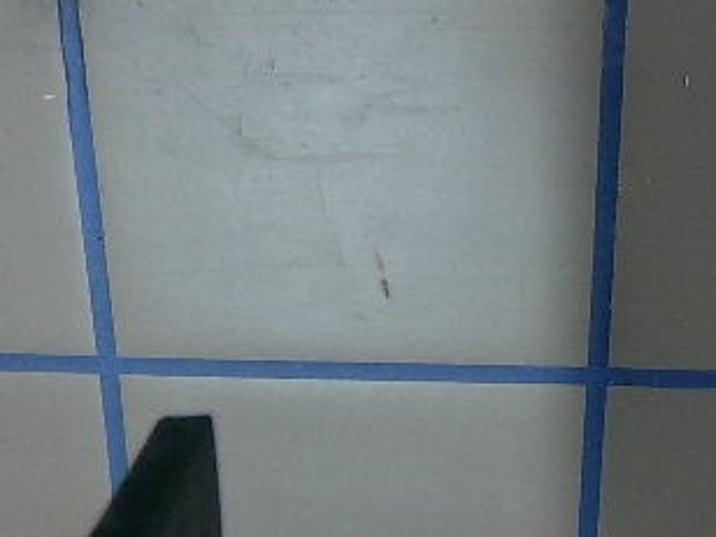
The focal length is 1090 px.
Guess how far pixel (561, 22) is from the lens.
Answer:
About 45 centimetres
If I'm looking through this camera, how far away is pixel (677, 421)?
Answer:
About 52 centimetres
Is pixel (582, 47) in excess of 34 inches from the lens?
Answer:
No
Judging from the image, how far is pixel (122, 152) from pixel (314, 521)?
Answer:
About 21 centimetres
